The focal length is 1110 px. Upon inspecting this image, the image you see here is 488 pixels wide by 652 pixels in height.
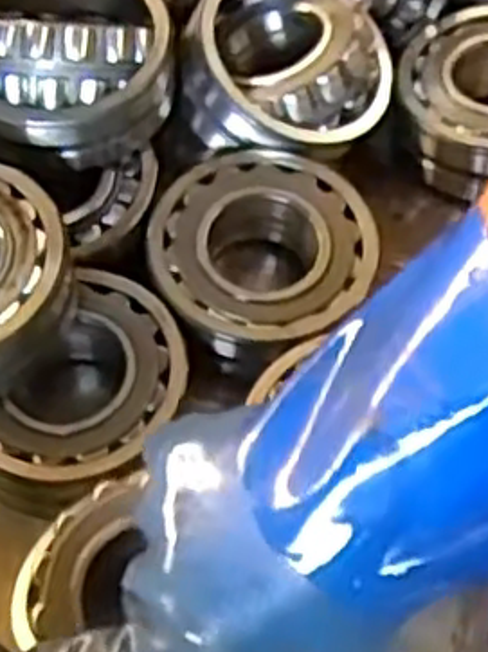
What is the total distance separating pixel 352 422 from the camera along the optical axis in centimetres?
35.2

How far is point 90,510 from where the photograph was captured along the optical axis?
17.93 inches

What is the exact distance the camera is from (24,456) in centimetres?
50.3

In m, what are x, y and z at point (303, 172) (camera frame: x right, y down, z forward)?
(0.031, -0.081, 0.593)

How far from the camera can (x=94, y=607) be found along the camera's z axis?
46.0cm

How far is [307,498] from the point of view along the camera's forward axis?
353mm

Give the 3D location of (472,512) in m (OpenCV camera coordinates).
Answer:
(0.070, 0.058, 0.351)

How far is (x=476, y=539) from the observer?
1.162 feet

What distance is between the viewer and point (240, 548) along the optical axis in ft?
1.198

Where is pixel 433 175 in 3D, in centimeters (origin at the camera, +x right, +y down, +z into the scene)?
(10.5, -8.4, 63.5)

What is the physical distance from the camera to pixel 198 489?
1.225 ft

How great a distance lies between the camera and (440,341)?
1.122ft
